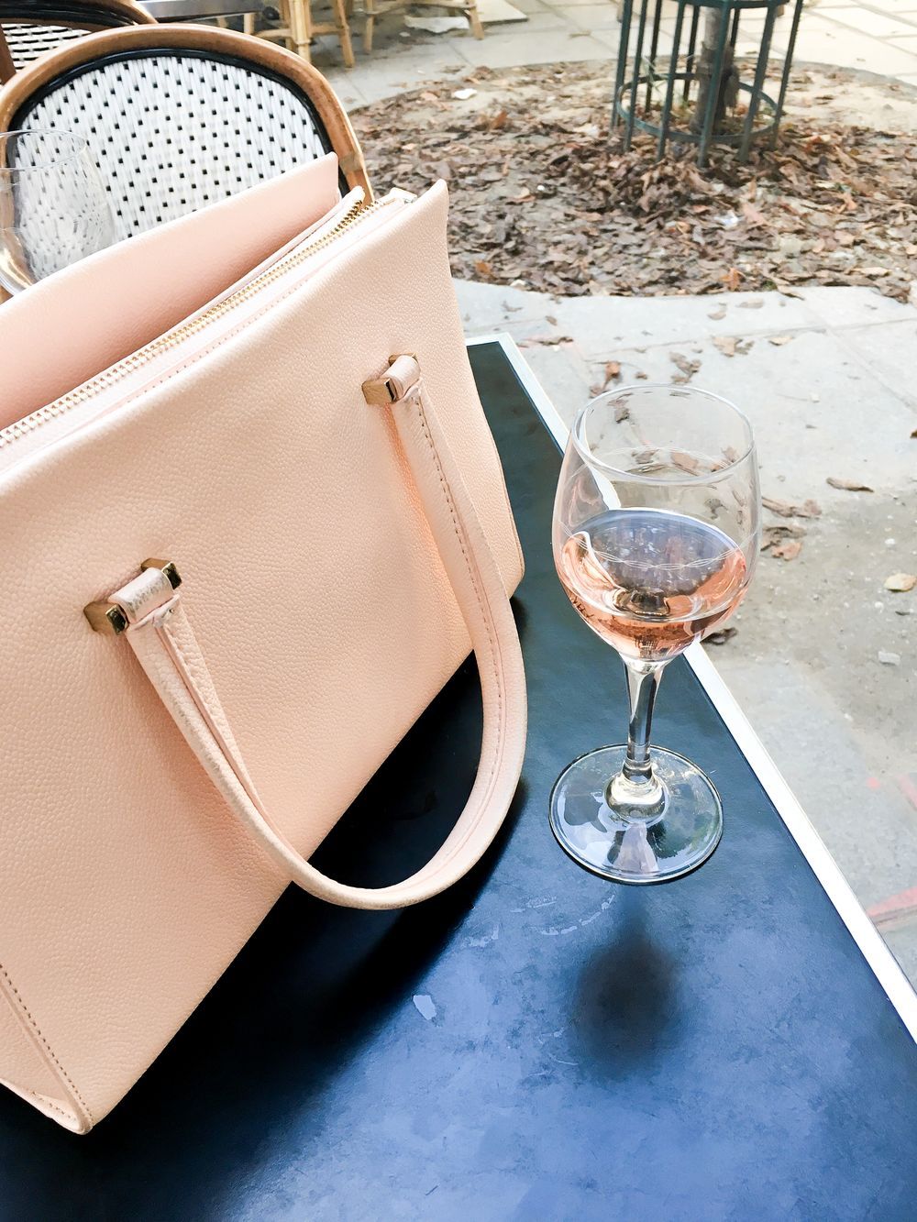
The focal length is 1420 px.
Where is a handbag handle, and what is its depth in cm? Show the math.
Position in the image: (482, 620)
Edges: (267, 850), (447, 444)
Span in the image = √((447 − 267)² + (850 − 444)²) = 444 px
Physical span ≈ 15.5 cm
Distance from the camera = focal length × physical span ÷ span in the image = 1420 × 15.5 ÷ 444 = 49.6 cm
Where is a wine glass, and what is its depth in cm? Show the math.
Position in the image: (649, 608)
Edges: (631, 879), (668, 388)
Span in the image = √((668 − 631)² + (879 − 388)²) = 492 px
Physical span ≈ 16.9 cm
Distance from the camera = focal length × physical span ÷ span in the image = 1420 × 16.9 ÷ 492 = 48.8 cm
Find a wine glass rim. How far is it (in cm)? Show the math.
Position in the image: (638, 474)
Edges: (570, 430), (754, 437)
Span in the image = √((754 − 570)² + (437 − 430)²) = 184 px
Physical span ≈ 6.0 cm
Distance from the camera = focal length × physical span ÷ span in the image = 1420 × 6.0 ÷ 184 = 46.3 cm
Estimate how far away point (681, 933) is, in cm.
49.1
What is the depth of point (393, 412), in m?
0.500
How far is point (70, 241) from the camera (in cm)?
62.4
